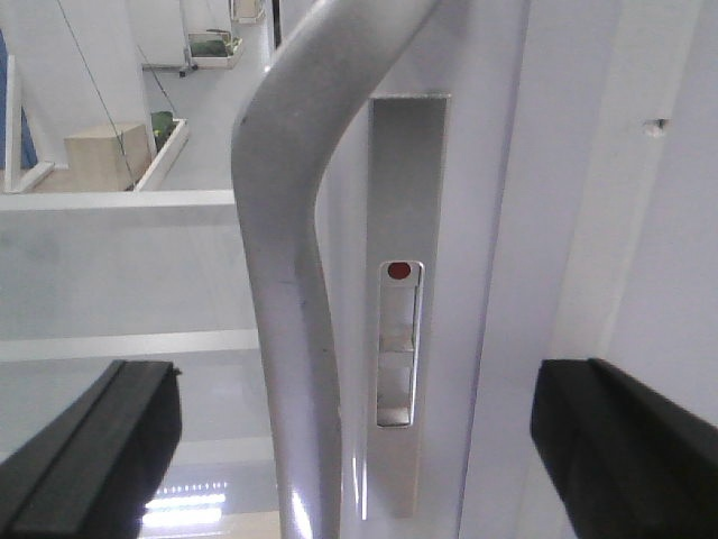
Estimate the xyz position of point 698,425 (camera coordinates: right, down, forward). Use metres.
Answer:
(0.054, 0.027, 0.088)

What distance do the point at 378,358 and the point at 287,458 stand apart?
5.5cm

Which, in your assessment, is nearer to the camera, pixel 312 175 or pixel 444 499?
pixel 312 175

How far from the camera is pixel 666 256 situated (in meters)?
0.23

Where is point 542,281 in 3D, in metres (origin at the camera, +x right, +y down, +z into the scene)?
(0.078, 0.013, 0.228)

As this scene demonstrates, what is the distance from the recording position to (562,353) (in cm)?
24.9

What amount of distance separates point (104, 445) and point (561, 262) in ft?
0.61

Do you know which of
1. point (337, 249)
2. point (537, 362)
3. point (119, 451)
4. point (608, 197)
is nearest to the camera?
point (119, 451)

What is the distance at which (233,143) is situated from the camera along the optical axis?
6.04 inches

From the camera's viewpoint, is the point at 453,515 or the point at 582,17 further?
the point at 453,515

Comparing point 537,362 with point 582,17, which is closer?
point 582,17

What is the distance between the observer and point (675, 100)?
0.20 m

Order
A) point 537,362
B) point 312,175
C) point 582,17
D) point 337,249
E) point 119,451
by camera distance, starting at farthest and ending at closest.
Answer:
1. point 337,249
2. point 537,362
3. point 582,17
4. point 312,175
5. point 119,451

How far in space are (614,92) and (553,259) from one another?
0.07 metres

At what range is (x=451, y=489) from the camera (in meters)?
0.28

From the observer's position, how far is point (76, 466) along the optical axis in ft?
0.26

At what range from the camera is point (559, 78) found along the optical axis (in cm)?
18.8

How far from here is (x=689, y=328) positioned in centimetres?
24.7

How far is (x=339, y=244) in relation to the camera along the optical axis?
10.34 inches

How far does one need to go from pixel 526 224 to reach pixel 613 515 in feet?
0.47

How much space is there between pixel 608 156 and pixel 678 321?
9.2 centimetres

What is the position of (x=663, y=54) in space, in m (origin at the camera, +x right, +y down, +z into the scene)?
(0.105, -0.066, 0.188)
